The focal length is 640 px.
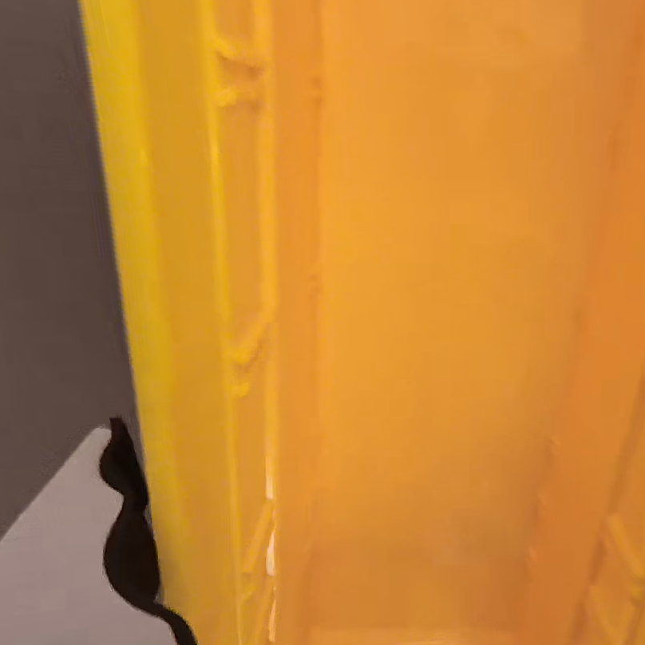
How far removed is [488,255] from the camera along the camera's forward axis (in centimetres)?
18.8

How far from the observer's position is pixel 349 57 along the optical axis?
177 mm

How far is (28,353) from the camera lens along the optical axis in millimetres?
295

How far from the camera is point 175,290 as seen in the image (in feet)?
0.329

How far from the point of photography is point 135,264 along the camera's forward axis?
0.315 feet

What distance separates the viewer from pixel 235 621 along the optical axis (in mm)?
135

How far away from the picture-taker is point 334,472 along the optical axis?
0.211 meters

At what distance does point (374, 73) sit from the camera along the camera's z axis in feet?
0.584

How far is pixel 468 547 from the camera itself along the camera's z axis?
0.215 meters
